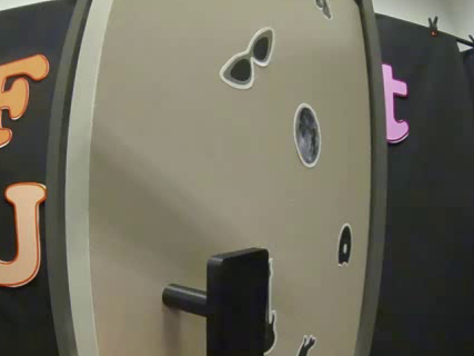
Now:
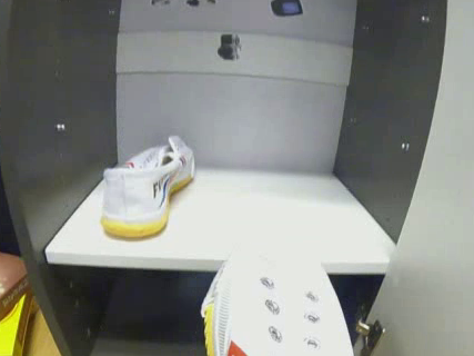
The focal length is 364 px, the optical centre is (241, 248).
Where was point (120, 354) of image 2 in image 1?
out of view
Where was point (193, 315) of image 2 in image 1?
out of view
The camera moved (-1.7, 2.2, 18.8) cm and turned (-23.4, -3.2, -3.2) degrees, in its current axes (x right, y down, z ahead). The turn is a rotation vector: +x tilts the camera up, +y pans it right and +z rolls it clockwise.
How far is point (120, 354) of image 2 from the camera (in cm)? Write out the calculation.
Same point in image 1: out of view, so can't triangulate
Estimated depth ≈ 42.9 cm
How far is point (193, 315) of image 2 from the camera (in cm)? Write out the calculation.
Same point in image 1: out of view, so can't triangulate
Estimated depth ≈ 50.8 cm
